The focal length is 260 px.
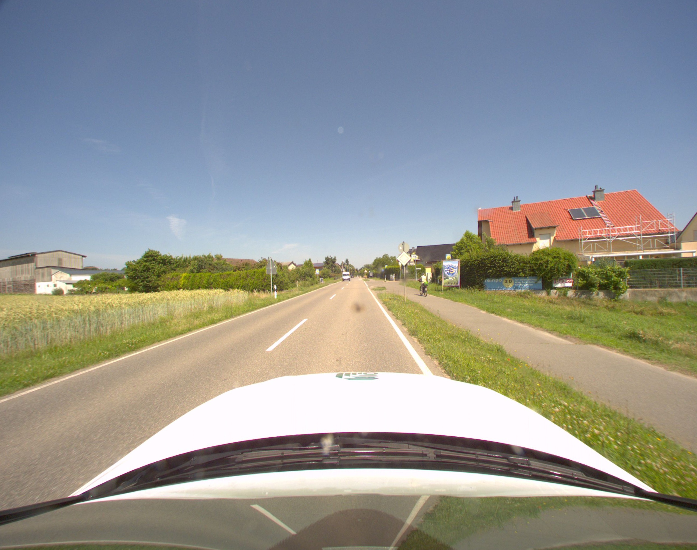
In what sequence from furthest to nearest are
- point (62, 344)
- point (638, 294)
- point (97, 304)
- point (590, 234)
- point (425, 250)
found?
point (425, 250) → point (590, 234) → point (638, 294) → point (97, 304) → point (62, 344)

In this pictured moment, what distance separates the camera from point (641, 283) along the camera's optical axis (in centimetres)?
1742

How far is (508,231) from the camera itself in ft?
96.7

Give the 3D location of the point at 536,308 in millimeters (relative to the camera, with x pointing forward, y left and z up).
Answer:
(11817, -8278, -1581)

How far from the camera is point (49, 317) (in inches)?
270

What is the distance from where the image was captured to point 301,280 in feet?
124

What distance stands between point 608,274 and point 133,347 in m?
25.2

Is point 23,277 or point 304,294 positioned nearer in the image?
point 304,294

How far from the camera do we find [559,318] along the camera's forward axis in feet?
32.4

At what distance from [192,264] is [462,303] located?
37593mm

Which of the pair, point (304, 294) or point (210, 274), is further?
point (210, 274)

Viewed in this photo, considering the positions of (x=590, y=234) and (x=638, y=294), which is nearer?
(x=638, y=294)

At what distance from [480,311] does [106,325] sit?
14.4m

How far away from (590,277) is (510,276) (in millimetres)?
4681

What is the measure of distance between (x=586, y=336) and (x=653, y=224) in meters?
27.6

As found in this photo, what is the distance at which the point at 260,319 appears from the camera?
9.88 metres

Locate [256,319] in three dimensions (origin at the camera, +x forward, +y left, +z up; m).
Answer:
(9.96, 3.68, -1.75)

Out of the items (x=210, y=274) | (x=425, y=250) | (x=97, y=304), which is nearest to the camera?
(x=97, y=304)

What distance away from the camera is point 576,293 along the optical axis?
1846 centimetres

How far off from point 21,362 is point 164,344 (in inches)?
91.0

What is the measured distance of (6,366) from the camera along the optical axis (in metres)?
5.03

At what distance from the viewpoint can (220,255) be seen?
1594 inches

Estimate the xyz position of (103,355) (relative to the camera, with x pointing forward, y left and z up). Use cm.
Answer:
(553, 529, -172)
